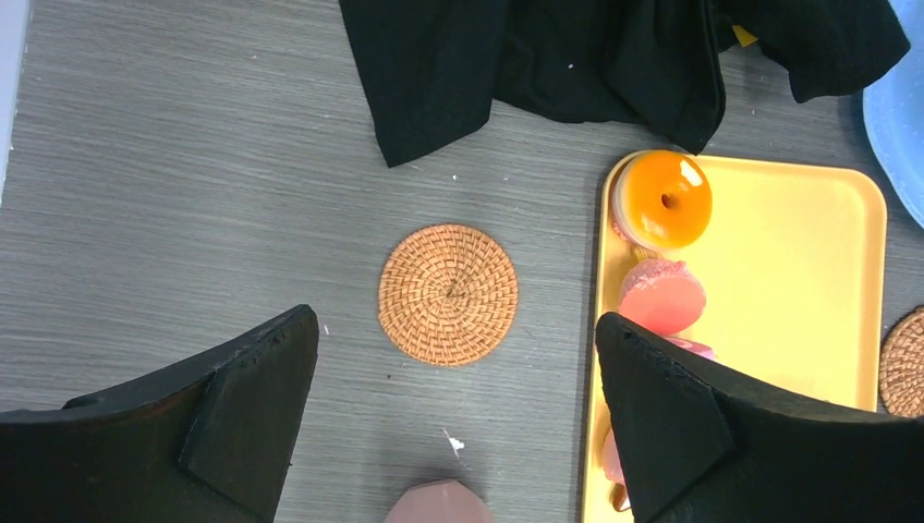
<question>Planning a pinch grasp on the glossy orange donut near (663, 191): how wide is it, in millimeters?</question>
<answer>~68 mm</answer>
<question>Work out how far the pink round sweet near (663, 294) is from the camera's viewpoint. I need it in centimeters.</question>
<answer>~30.3 cm</answer>
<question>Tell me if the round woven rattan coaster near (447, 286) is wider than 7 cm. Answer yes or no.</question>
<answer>Yes</answer>
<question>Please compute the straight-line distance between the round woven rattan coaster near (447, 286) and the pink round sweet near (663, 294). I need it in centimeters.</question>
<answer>~14.2 cm</answer>
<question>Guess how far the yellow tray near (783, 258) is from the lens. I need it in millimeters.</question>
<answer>~353 mm</answer>
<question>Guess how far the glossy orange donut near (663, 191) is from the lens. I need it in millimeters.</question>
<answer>~313 mm</answer>
